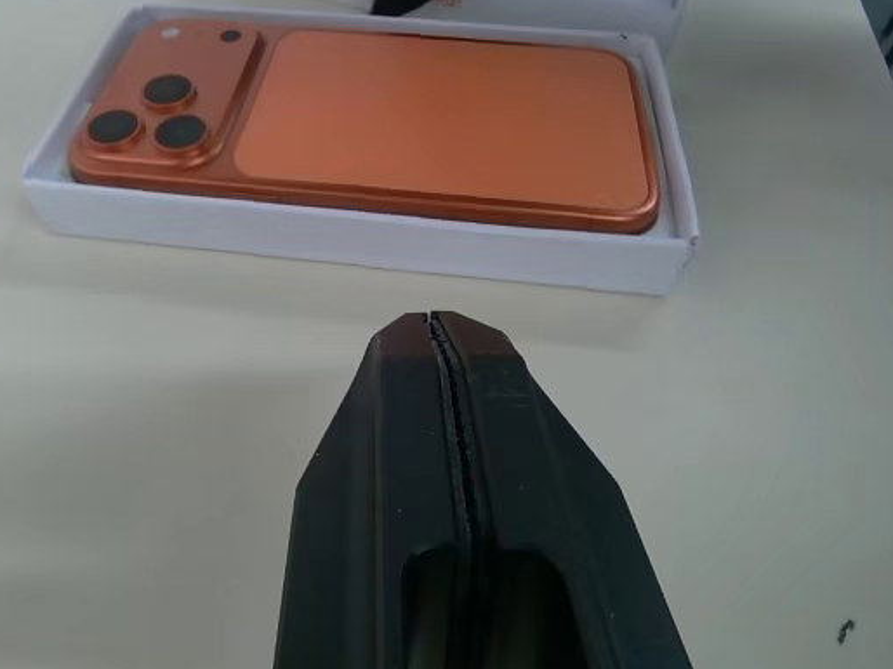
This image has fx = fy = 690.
Q: How far away does the phone sit from the point where this was shot? A rough figure will do.
A: 20 centimeters
Q: Check the length of the white box at pixel (645, 263). A rough figure will do.
A: 18 centimeters
